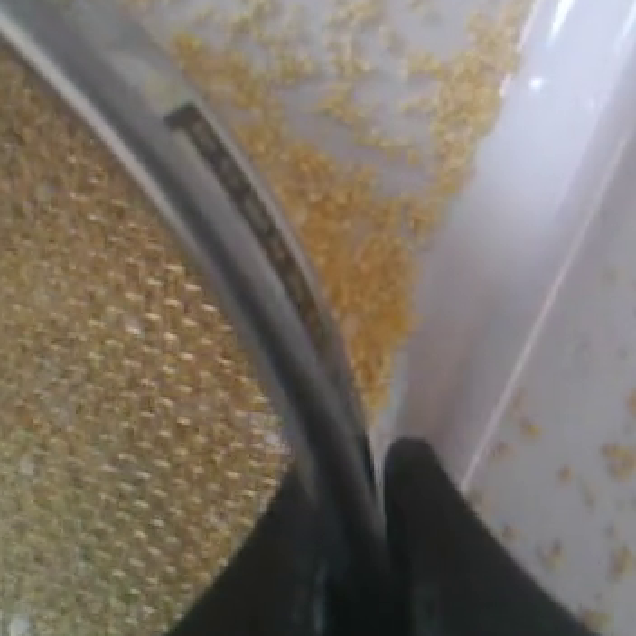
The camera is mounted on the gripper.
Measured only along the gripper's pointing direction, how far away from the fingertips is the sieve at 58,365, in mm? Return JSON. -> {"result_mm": 13}
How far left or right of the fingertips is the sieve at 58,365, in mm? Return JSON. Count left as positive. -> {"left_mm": 42}
